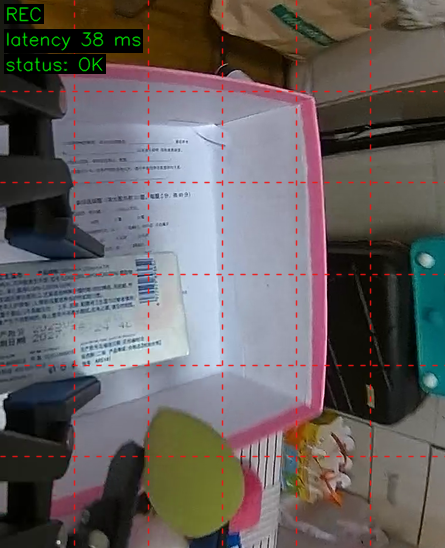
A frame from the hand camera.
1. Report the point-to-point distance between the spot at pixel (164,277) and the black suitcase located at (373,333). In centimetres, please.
73.9 centimetres.
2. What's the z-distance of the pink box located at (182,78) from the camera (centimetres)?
21.3 centimetres.
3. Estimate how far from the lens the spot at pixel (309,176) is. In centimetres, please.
27.9 centimetres.
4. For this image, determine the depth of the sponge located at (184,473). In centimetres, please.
15.7 centimetres.
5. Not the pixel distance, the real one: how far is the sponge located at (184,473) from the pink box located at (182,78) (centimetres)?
18.2 centimetres.
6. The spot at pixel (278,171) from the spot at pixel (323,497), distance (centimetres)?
117.9 centimetres.
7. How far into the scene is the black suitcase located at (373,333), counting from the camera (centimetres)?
82.4 centimetres.
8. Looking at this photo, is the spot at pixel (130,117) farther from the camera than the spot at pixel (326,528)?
No.
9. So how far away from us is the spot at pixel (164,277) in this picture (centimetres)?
16.1 centimetres.
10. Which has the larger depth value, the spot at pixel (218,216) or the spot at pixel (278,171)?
The spot at pixel (218,216).
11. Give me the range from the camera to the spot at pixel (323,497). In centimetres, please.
119.4 centimetres.
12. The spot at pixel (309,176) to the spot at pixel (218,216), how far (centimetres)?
9.5 centimetres.
